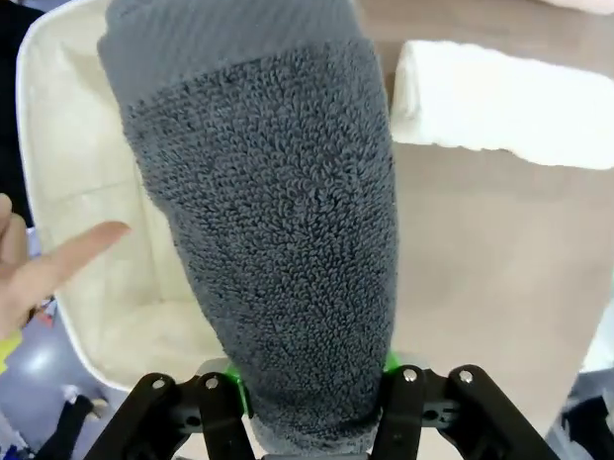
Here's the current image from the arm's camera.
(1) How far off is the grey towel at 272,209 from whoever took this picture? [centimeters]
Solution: 8.5
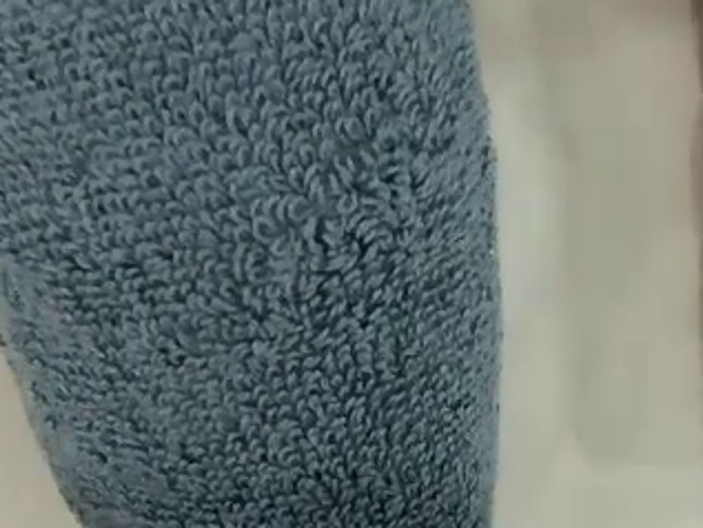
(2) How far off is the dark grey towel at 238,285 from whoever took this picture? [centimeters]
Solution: 8.4
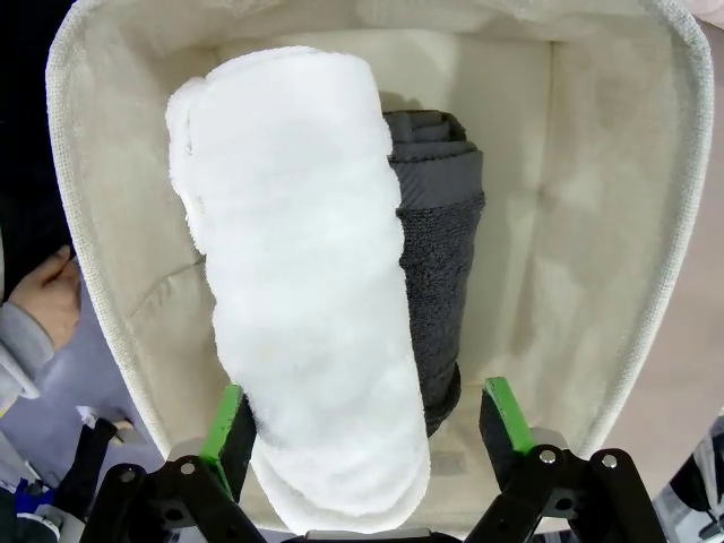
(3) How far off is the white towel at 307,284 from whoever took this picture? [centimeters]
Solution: 11.5
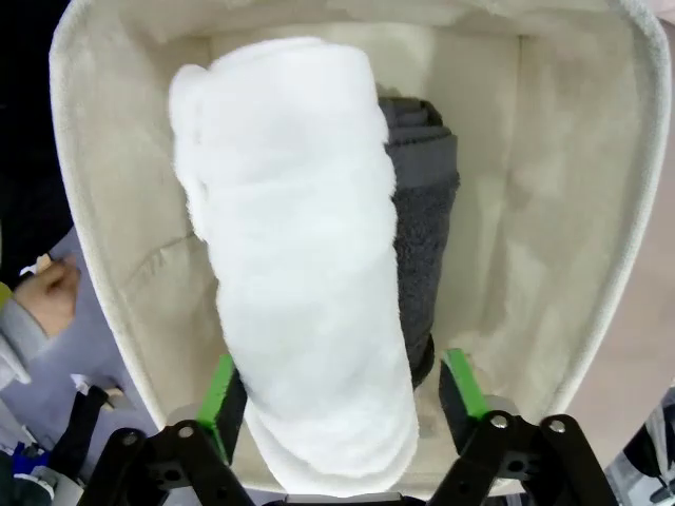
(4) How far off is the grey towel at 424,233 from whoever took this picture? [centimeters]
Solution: 19.3
